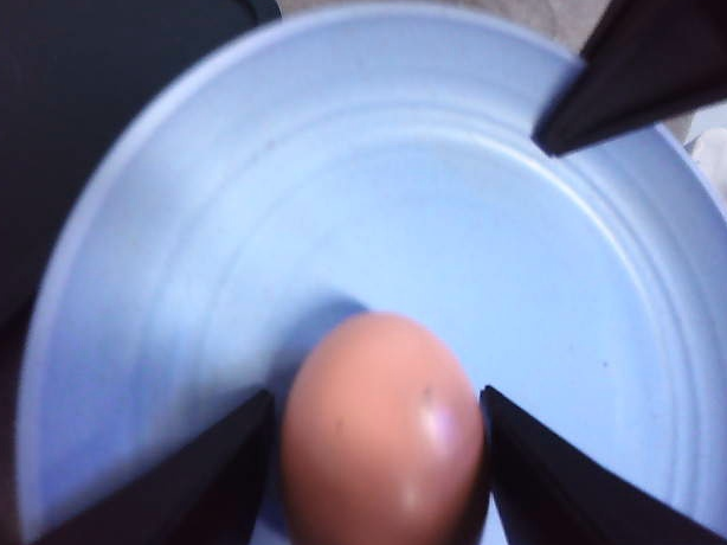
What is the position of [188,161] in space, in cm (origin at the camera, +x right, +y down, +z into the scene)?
(-3.9, -2.5, 12.3)

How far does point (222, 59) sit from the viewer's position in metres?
0.122

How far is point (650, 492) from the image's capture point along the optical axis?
15.5cm

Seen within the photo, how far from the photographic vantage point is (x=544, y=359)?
157 mm

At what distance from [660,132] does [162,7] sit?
0.738ft

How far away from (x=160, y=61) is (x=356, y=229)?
16.1cm

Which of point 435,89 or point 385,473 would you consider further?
point 435,89

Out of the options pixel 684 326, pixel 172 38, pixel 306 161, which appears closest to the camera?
pixel 306 161

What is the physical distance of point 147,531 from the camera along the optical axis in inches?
2.84

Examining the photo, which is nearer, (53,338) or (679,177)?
(53,338)

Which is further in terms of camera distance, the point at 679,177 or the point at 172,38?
the point at 172,38

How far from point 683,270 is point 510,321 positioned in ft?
0.190

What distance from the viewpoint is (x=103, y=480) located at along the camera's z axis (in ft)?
0.340

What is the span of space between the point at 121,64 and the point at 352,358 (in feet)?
0.674

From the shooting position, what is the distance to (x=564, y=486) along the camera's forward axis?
0.267 ft

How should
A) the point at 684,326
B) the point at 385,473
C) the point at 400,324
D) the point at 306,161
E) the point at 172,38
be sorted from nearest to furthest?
the point at 385,473
the point at 400,324
the point at 306,161
the point at 684,326
the point at 172,38

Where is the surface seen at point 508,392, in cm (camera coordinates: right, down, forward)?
(4.1, 3.4, 15.1)

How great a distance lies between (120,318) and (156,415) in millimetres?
22

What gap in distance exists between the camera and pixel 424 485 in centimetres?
9.3

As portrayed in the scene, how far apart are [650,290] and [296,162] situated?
11.6 cm

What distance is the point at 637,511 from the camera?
74 millimetres

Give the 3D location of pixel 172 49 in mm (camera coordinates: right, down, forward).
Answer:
(-88, -103, 253)

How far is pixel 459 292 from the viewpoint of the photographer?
0.153 meters
